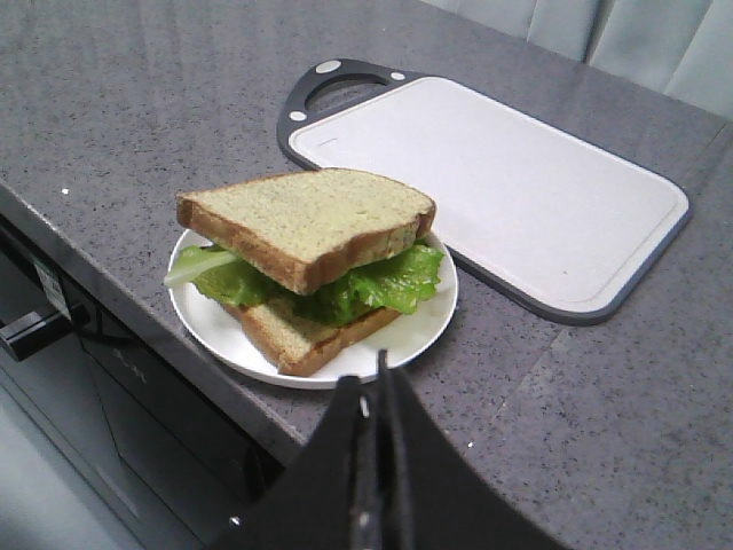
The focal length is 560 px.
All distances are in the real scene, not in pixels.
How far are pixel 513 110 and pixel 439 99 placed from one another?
7.9 centimetres

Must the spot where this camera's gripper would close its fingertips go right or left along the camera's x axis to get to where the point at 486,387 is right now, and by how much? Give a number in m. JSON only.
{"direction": "right", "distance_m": 0.070}

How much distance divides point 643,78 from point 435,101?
0.980ft

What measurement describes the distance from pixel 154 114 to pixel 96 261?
20.1 cm

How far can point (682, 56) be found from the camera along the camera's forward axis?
67.1 centimetres

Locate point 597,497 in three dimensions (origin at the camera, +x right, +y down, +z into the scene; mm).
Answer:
(120, 121, 291)

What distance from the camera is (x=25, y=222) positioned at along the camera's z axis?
43.3 cm

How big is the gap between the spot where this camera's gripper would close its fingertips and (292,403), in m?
0.203

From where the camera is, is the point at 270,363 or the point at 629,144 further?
the point at 629,144

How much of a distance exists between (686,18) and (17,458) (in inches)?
53.13

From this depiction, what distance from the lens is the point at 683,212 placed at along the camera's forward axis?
0.486m

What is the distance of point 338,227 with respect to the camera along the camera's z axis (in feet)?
1.038

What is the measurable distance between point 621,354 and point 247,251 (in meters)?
0.246

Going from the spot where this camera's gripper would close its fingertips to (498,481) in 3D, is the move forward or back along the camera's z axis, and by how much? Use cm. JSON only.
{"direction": "forward", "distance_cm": 17.5}

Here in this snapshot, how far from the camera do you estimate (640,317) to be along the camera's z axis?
1.295 feet

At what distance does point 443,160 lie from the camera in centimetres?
50.9

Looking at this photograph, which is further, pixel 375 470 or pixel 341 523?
pixel 375 470

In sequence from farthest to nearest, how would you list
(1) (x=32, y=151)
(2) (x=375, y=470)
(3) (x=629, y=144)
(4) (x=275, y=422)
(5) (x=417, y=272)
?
(3) (x=629, y=144), (1) (x=32, y=151), (5) (x=417, y=272), (4) (x=275, y=422), (2) (x=375, y=470)

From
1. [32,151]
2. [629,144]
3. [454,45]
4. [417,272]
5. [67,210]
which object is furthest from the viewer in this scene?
[454,45]

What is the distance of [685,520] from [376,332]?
188mm

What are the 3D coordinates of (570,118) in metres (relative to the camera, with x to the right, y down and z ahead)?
(0.225, -0.155, 0.614)

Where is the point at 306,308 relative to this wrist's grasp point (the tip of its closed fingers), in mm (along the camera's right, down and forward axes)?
(-36, -5, 213)

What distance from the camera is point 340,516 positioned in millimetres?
67

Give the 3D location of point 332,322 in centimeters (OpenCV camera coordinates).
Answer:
(-1.7, 3.5, 32.5)

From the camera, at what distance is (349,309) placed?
314mm

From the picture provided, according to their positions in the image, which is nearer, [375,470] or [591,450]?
[375,470]

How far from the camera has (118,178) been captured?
44.5 centimetres
